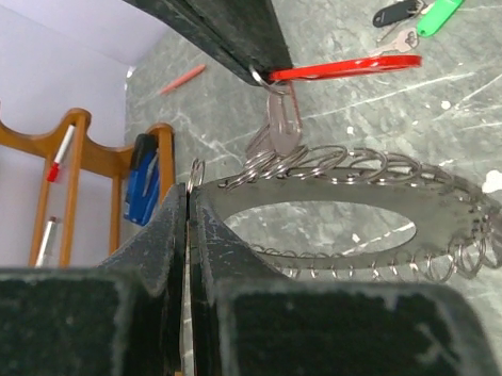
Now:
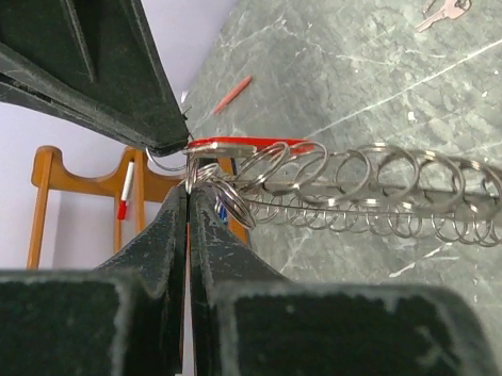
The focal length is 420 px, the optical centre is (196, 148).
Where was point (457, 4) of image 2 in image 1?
[407, 41]
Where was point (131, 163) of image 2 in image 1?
[71, 127]
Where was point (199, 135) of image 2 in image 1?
[141, 112]
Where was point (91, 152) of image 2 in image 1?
[27, 109]
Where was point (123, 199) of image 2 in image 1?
[56, 162]
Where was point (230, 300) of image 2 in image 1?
on the gripper
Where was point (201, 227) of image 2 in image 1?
on the gripper
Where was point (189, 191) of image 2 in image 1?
on the gripper
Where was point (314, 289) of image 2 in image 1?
on the gripper
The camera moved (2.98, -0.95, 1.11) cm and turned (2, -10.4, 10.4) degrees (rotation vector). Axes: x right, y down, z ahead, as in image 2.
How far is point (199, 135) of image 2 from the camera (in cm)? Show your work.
In image 1: (141, 112)
Lens distortion: small
With the camera's turn undone = (141, 112) rotated by (-2, 10.4, -10.4) degrees = (213, 130)
Disparity in x = 213 - 199 = 14 px
Pixels from centre = 213 - 196 = 17 px
Depth = (focal length × move right - pixels from centre × move ahead) / disparity = (420 × 2.98 - 17 × 1.11) / 14 = (1251.6 - 18.87) / 14 = 1232.73 / 14 = 88.1 cm
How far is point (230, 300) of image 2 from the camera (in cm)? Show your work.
In image 1: it moves with the camera, so can't triangulate
Estimated depth ≈ 3.3 cm
